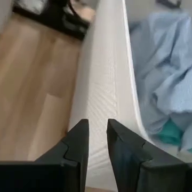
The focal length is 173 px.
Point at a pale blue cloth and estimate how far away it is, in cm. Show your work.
Pixel: (178, 70)
Endpoints: (170, 12), (191, 149)
Span in the image = sqrt((191 - 170)^2 + (149 - 12)^2) = 139 px
Real span: about 24.6 cm
Distance from the camera = focal length * real span / span in the image = 173 * 24.6 / 139 = 30.6 cm
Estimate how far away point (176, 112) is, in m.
0.242
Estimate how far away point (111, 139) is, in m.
0.089
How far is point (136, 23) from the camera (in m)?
0.368
